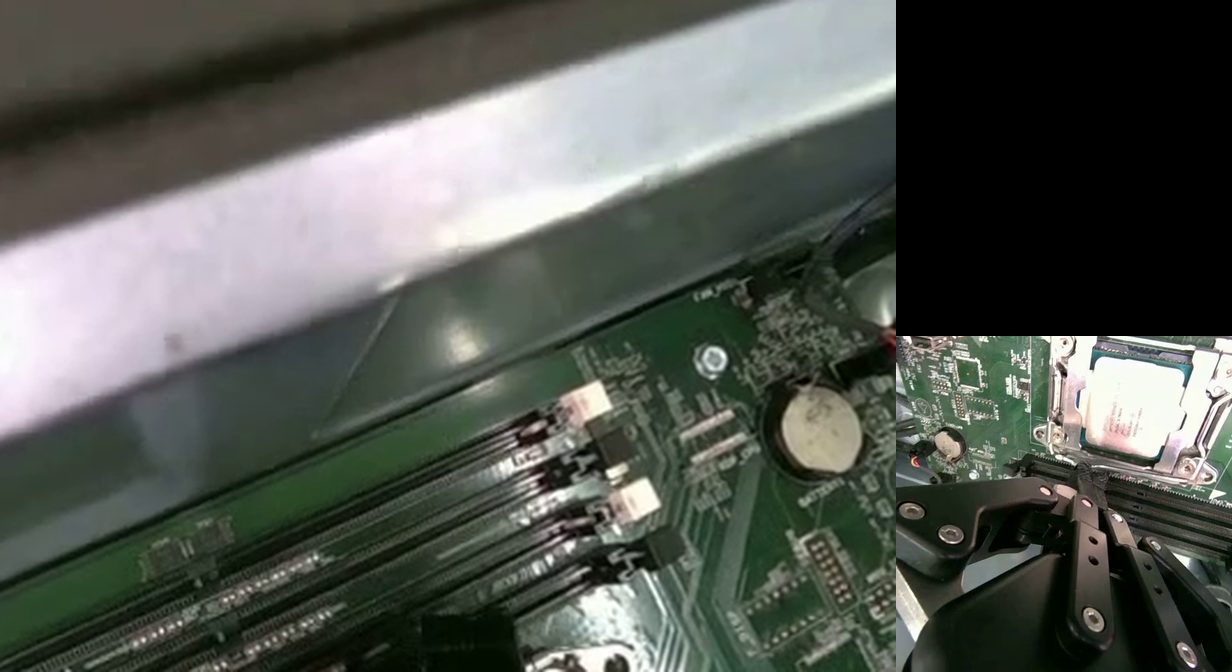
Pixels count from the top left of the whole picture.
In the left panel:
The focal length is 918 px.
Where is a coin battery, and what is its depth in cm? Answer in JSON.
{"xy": [809, 422], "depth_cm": 20.0}
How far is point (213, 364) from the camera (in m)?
0.04
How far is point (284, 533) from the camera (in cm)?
17.3
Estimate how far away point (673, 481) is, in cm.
19.5
